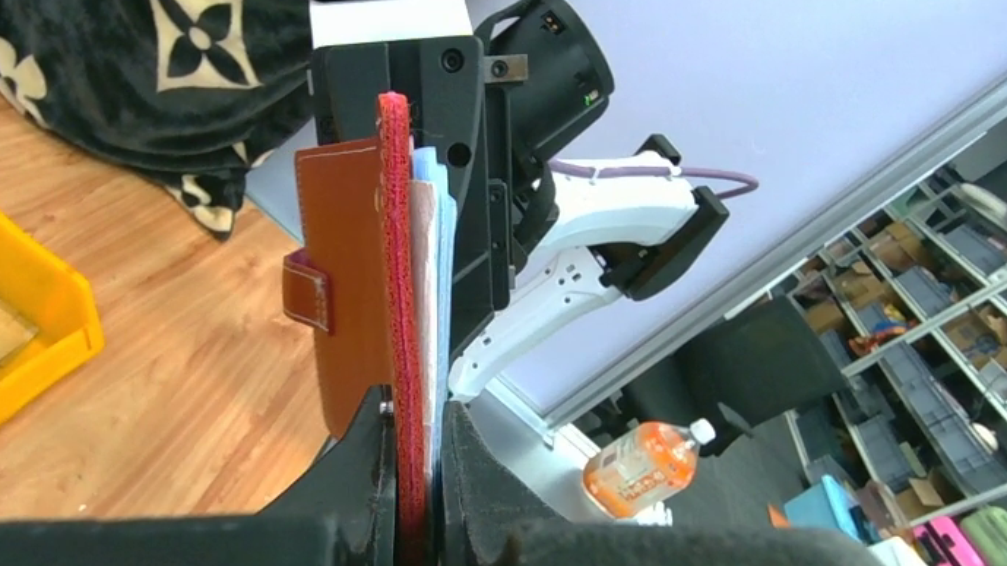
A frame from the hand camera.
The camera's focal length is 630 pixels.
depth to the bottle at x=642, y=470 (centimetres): 90.3
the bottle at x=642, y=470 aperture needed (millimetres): 103
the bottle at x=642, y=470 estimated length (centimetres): 20.5
